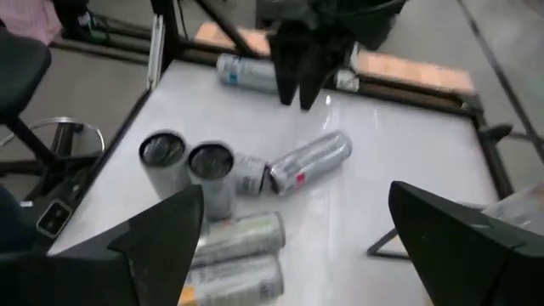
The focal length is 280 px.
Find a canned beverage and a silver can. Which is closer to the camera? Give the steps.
Canned beverage: at (312, 160), depth ≈ 46.4 cm
Silver can: at (248, 236), depth ≈ 37.7 cm
Comparison: 37.7 < 46.4
Closer to the camera: silver can
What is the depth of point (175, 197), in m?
0.09
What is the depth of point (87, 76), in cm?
164.5
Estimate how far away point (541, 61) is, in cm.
237.8
